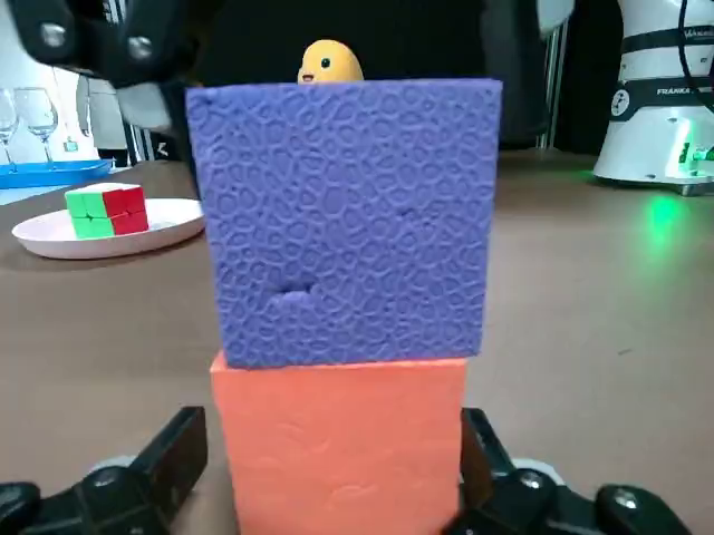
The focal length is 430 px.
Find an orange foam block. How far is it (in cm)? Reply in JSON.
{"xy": [340, 446], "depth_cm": 10.9}
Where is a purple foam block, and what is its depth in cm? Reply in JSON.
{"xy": [351, 217], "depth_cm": 8.9}
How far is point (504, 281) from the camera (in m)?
0.32
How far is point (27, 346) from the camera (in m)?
0.24
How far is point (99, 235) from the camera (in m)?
0.42
